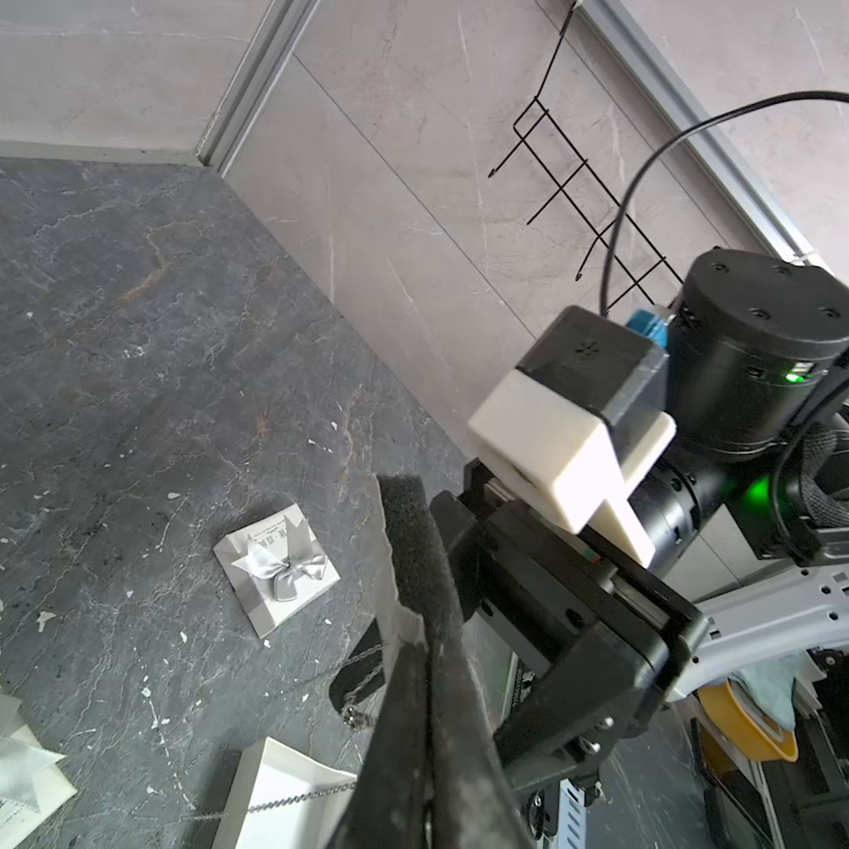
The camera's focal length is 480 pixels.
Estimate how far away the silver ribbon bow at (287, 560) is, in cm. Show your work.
Real span ≈ 5.8 cm
Edge pixels: (254, 577), (317, 545)
Span in pixels = √((317 - 254)² + (577 - 545)²) = 71 px
Distance = focal length × real span / span in pixels = 480 × 5.8 / 71 = 39.2 cm
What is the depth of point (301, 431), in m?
0.518
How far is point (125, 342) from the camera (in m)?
0.428
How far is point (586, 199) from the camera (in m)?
0.622
